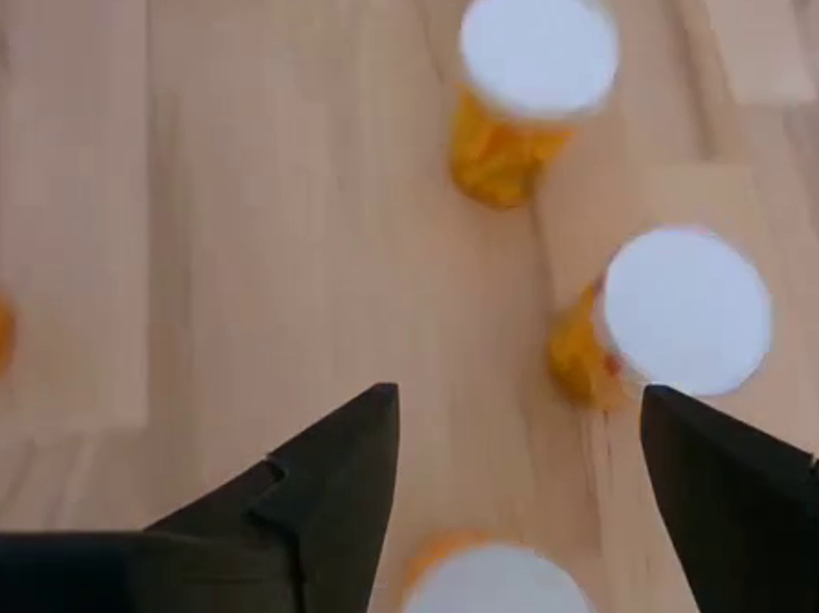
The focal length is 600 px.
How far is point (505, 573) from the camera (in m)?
0.129
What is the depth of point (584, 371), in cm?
18.6
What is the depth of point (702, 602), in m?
0.085
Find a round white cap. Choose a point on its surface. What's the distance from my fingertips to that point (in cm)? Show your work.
Where the fingertips would meet: at (530, 405), depth ≈ 10.9 cm
Round white cap: at (498, 588), depth ≈ 12.8 cm
Ahead = object depth − fingertip depth = 12.8 − 10.9 = 1.9 cm
Right of the fingertips ≈ -0.5 cm
Down from the fingertips ≈ 4.3 cm
Distance = √(ahead² + right² + down²) = √(1.9² + (-0.5)² + 4.3²) = 4.7 cm
